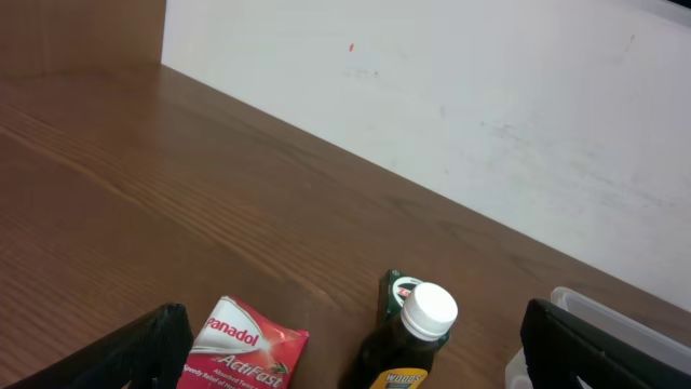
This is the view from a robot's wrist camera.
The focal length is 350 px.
The axial distance from the jaws to the small dark bottle near (392, 365) is three inches.
The axial distance from the jaws to the white cap near (430, 309) is three inches.
In the plane normal to the approach direction, the tool must move to align with the small dark bottle near (392, 365) by one inch to the right and five inches down.
In the photo, the white cap near (430, 309) is found to the right of the gripper.
